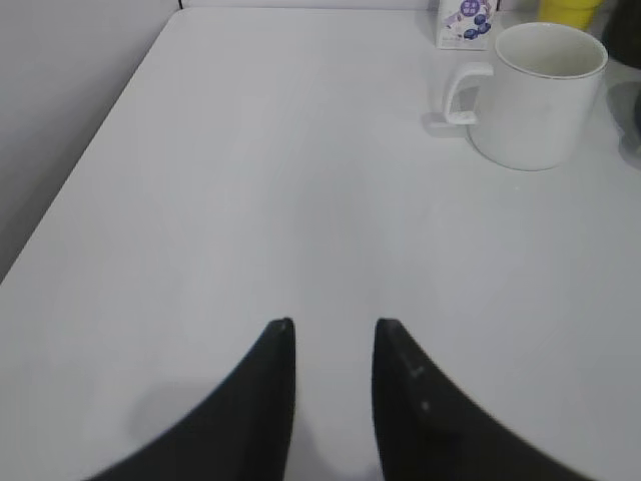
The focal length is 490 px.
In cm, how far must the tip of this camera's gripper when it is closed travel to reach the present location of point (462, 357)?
20.1

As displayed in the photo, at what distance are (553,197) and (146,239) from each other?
0.310 m

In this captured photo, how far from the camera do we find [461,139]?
0.434 metres

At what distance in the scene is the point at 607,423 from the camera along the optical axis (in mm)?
269

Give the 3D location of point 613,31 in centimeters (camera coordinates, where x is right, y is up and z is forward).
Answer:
(30.4, 20.0, 51.7)

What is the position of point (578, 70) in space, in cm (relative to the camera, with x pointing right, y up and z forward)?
(21.1, 12.5, 40.7)

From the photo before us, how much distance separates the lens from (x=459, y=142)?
0.432 m

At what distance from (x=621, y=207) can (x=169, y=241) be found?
338mm

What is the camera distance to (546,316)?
31.3 cm

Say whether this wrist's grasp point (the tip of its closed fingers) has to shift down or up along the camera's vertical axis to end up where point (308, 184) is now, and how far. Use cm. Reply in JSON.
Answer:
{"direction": "up", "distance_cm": 6.3}

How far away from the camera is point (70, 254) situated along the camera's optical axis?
0.358 m

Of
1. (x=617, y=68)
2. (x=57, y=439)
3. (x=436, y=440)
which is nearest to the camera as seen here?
(x=436, y=440)

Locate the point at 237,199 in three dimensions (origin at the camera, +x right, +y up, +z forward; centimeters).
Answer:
(-6.6, 1.9, 39.1)

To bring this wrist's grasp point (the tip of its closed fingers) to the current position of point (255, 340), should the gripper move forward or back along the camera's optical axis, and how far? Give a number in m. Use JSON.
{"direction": "forward", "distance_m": 0.188}

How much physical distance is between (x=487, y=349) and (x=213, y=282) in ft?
0.597

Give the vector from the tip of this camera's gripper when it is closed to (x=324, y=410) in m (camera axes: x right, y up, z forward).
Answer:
(0.000, -0.073, 0.157)

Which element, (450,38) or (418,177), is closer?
(418,177)

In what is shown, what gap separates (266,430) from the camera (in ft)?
0.262

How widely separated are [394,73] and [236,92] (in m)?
0.163

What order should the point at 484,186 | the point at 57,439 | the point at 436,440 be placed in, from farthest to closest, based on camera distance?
the point at 484,186 > the point at 57,439 > the point at 436,440

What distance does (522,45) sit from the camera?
40.4 centimetres

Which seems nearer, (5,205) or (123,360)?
(123,360)

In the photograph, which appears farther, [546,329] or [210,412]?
[546,329]

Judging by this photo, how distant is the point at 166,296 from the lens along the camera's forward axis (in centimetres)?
33.2

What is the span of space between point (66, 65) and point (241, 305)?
11.75 inches

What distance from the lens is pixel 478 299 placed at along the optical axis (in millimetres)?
323

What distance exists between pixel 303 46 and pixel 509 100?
25.7 centimetres
